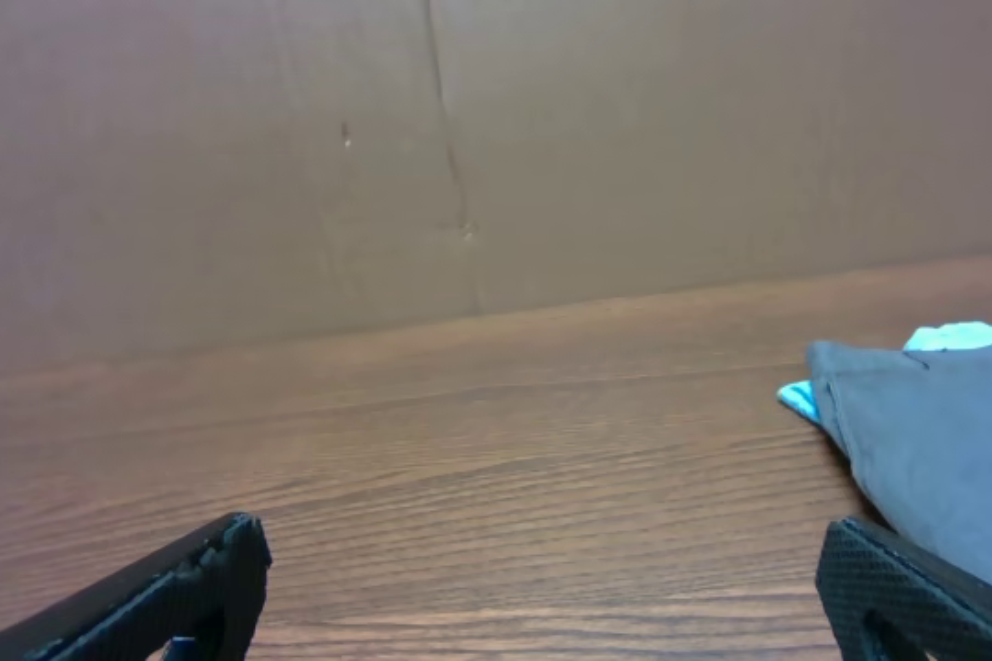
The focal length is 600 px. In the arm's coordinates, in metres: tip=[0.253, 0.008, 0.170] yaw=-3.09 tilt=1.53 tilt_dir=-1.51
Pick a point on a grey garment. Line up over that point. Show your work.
Grey garment: at (981, 432)
Where the gripper would land: below the picture
Offset right in the picture ≈ 0.210 m
Offset up in the picture ≈ 0.186 m
Picture right, in the arm's axes = (cos(yaw), sin(yaw)) = (cos(-3.09), sin(-3.09)) = (-0.999, -0.052)
Picture up, in the arm's axes = (-sin(yaw), cos(yaw)) = (0.052, -0.999)
Move = offset right × picture right + offset up × picture up = 0.210 × (-0.999, -0.052) + 0.186 × (0.052, -0.999) = (-0.200, -0.197) m
New position = tip + move = (0.253, 0.008) + (-0.200, -0.197) = (0.053, -0.189) m
Length of the move = √((-0.200)² + (-0.197)²) = 0.281 m
Lined up already (within 0.02 m)? 0.281 ≥ 0.02, so no
